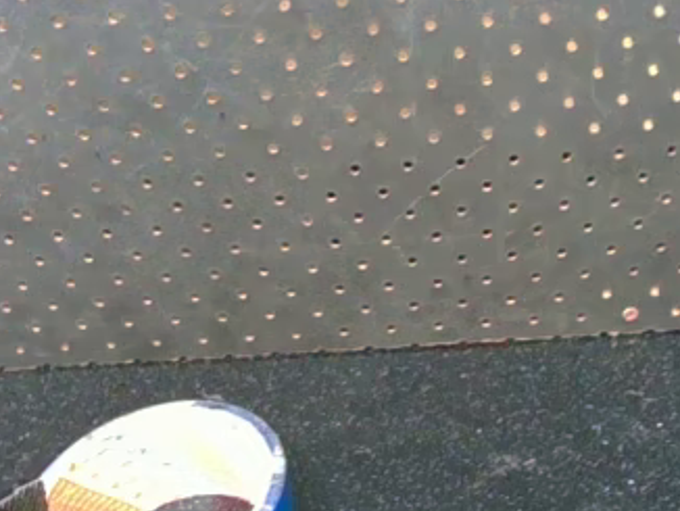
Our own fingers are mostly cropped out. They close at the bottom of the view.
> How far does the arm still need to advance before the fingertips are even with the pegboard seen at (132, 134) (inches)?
9.7in
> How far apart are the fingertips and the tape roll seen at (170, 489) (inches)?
8.3in
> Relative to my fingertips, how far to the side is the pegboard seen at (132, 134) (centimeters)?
Left 12.0cm
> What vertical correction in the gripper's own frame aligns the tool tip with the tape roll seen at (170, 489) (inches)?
Down 5.4in
